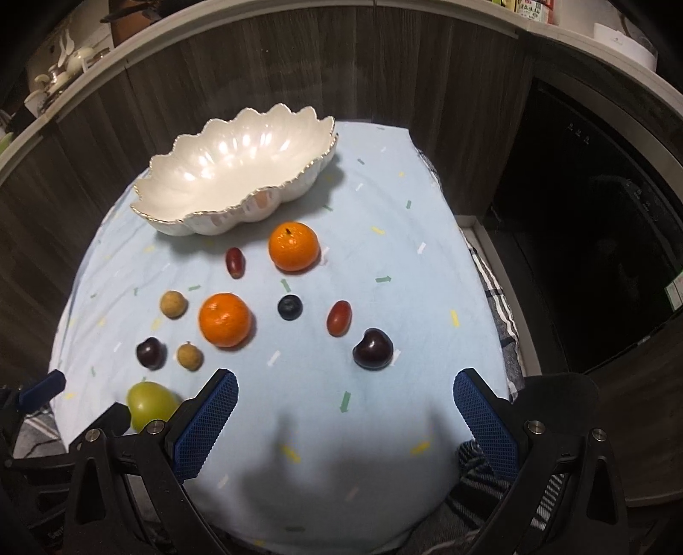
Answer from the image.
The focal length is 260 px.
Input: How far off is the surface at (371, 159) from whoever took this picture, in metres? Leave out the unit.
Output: 0.342
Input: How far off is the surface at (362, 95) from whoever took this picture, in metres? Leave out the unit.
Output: 0.481
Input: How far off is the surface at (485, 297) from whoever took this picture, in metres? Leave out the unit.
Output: 0.215
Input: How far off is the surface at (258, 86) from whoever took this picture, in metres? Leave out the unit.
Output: 0.433
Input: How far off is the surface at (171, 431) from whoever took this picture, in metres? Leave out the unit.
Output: 0.061
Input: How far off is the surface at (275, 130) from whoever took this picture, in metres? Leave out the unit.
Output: 0.349
